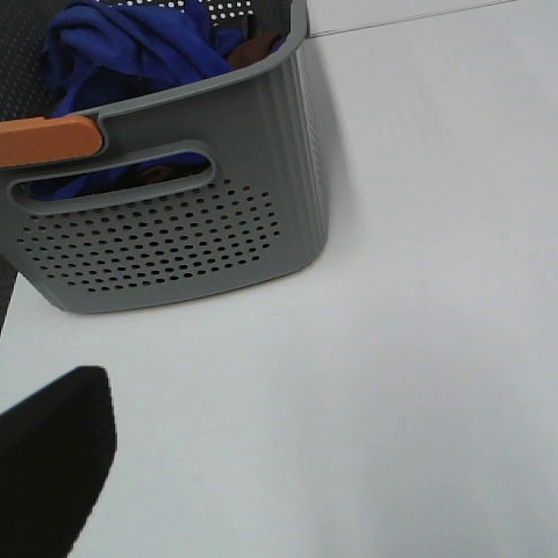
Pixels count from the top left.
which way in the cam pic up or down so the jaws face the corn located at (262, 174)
Corn not found.
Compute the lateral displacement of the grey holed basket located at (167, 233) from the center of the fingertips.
Left by 11.2 cm.
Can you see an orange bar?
Yes.
